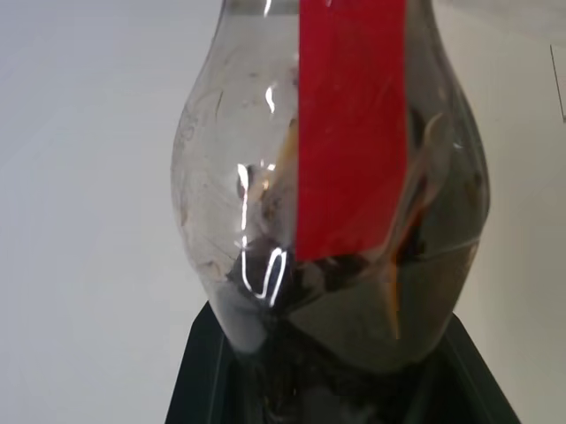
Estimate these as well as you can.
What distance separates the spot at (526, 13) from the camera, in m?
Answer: 0.209
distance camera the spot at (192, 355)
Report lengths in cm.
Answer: 6.6
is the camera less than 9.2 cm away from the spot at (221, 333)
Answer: yep
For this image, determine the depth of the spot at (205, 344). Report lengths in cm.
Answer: 6.6
